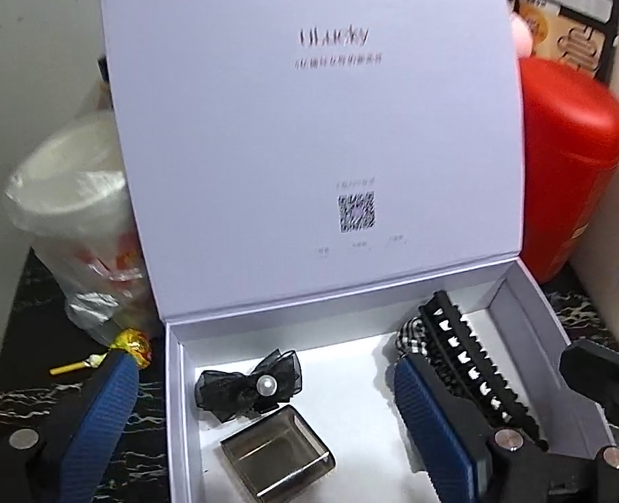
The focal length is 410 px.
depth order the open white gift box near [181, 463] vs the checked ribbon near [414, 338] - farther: the checked ribbon
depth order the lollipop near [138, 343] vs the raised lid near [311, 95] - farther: the lollipop
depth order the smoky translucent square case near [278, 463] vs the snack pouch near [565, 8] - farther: the snack pouch
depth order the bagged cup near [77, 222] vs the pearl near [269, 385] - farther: the pearl
